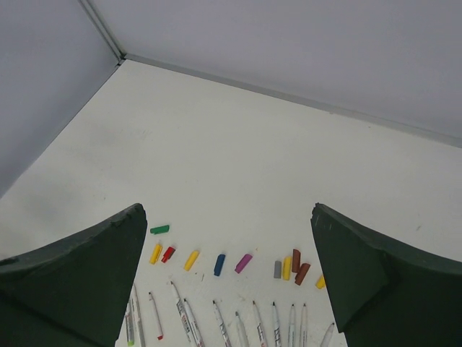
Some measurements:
1. how much further does the gripper need to advance to be level with the pen at column 219, row 317
4.1 centimeters
2. Measure the gap from the fingertips to the yellow cap at column 195, row 254.
44.6 centimeters
3. How far do the fingertips need to slide left or right to match up with the pen at column 219, row 317?
2.2 centimeters to the left
